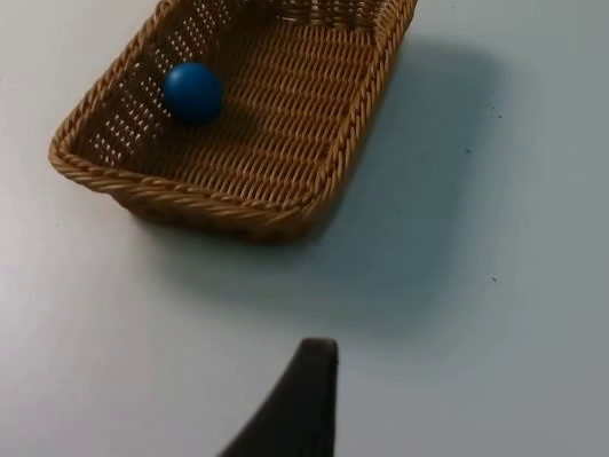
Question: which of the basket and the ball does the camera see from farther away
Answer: ball

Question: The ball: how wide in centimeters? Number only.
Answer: 4.1

